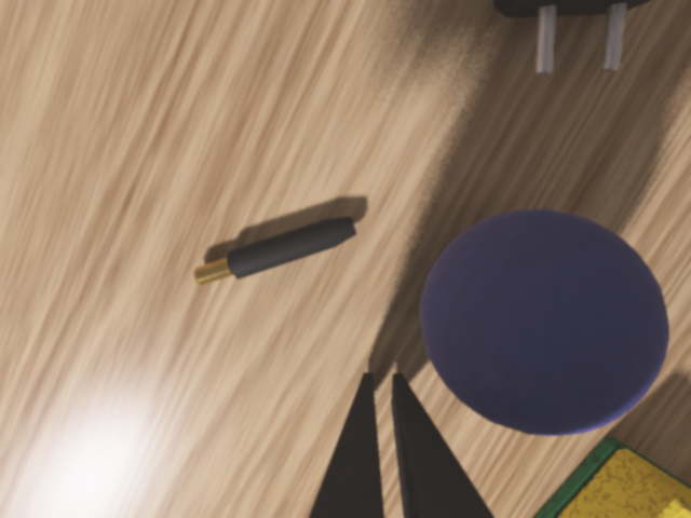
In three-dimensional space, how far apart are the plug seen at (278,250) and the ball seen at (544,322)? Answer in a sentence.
The plug seen at (278,250) and the ball seen at (544,322) sit about 6.8 cm from each other.
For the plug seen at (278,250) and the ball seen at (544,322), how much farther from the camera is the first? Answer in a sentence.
Along the optical axis, the plug seen at (278,250) is offset behind the ball seen at (544,322) by 3.3 cm.
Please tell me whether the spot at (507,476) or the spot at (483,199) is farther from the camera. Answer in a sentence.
From the camera's viewpoint, the farther of the spot at (507,476) and the spot at (483,199) is the spot at (507,476).
